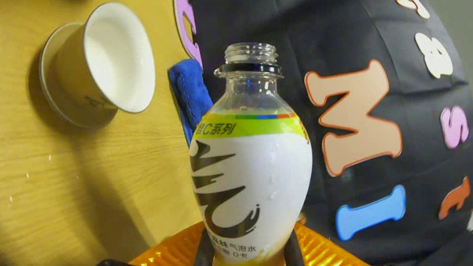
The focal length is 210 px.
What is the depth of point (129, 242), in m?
0.165
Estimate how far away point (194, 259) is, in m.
0.086
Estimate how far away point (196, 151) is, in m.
0.089
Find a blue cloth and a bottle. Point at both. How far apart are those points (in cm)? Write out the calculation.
Blue cloth: at (185, 73), depth ≈ 40.0 cm
Bottle: at (249, 147), depth ≈ 8.2 cm
Offset in the image plane ≈ 20.2 cm
Depth offset = 40.0 - 8.2 = 31.8 cm
Total distance = sqrt(offset in the image plane^2 + depth offset^2) = sqrt(20.2^2 + 31.8^2) = 37.7 cm
